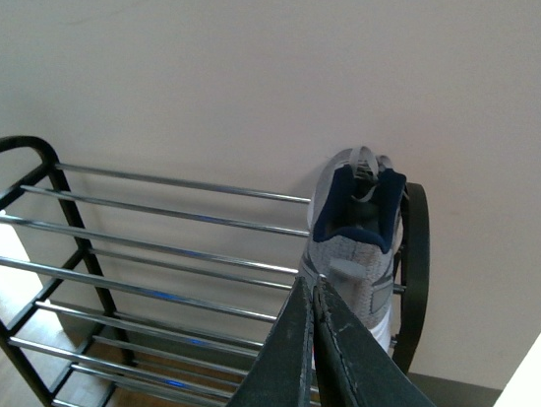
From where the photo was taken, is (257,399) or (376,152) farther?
(376,152)

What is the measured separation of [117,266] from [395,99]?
544mm

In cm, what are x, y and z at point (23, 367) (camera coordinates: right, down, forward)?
(-37.7, 24.9, 60.3)

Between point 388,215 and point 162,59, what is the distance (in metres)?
0.337

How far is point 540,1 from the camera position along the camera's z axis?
0.363 meters

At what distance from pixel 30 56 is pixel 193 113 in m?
0.224

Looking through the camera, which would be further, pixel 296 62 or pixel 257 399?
pixel 296 62

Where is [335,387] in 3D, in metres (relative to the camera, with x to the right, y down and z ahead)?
(0.012, 0.035, 0.074)

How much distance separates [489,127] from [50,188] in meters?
0.559

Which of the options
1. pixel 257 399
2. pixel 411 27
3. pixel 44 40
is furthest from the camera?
pixel 44 40

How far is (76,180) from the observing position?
2.004 feet

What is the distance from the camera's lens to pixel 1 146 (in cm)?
50.2

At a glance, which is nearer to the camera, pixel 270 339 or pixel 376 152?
pixel 270 339

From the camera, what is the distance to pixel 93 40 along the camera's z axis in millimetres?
478

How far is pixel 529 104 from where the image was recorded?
0.417 meters

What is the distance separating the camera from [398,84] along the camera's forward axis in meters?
0.431

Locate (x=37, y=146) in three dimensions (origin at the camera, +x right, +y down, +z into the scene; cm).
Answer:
(-32.1, -7.9, 54.4)

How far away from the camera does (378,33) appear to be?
0.407 m

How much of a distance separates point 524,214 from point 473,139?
0.128 meters

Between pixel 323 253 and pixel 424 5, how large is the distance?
291 mm

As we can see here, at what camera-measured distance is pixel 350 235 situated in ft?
0.796

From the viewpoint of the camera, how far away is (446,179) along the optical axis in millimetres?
481

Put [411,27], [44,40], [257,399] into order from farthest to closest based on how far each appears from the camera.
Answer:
1. [44,40]
2. [411,27]
3. [257,399]
